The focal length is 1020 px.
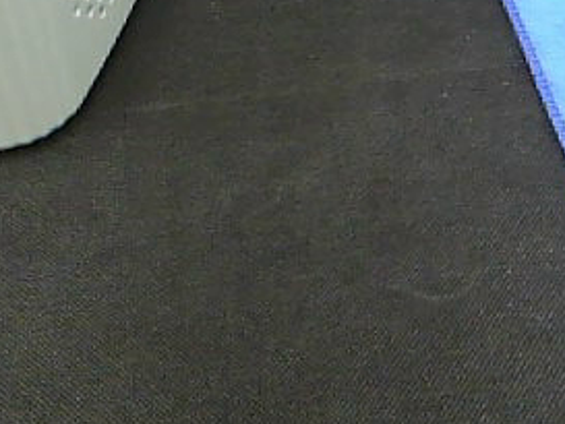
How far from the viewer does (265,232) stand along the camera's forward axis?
416 mm

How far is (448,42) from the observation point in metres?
0.473

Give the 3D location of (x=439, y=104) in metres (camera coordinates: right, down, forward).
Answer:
(0.070, -0.048, 0.453)

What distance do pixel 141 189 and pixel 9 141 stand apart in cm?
6.0

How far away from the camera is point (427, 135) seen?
443 millimetres

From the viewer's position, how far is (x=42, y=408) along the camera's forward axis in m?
0.376

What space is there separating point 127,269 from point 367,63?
14.8 cm

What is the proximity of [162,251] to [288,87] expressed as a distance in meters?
0.100

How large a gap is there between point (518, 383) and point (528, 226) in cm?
6.9

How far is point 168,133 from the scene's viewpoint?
446 millimetres

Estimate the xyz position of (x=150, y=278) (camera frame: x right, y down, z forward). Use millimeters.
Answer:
(-52, 26, 405)

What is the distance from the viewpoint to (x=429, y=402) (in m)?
0.375

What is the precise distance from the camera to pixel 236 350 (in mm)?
387

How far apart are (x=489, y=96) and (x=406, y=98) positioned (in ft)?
0.120

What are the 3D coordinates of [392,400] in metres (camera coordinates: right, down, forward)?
(0.039, 0.066, 0.375)

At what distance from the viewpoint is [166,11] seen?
488 millimetres

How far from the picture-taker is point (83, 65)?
0.432m

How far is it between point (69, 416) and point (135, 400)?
0.024 m
